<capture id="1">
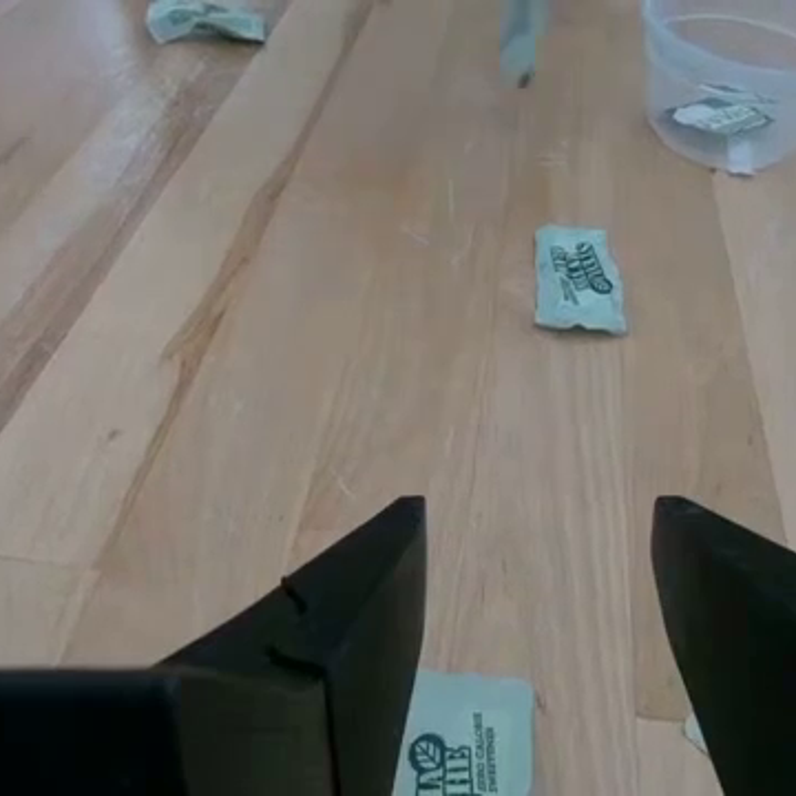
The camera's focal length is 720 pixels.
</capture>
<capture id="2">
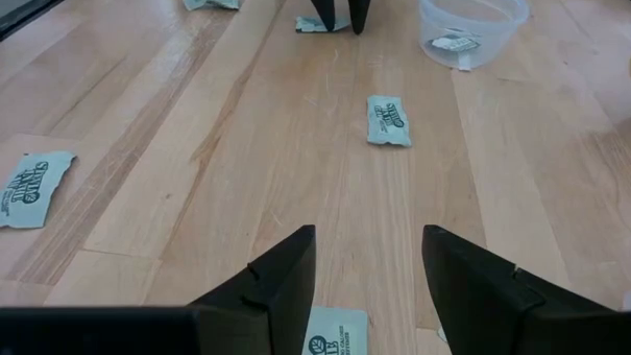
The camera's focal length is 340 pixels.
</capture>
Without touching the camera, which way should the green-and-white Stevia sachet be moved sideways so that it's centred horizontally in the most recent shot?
Right.
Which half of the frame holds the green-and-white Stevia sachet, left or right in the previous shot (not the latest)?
Right.
